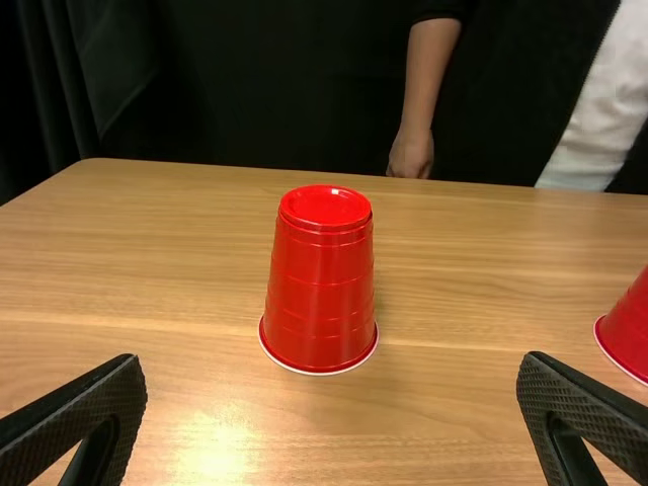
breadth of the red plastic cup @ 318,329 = 7 centimeters
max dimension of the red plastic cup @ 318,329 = 13 centimeters
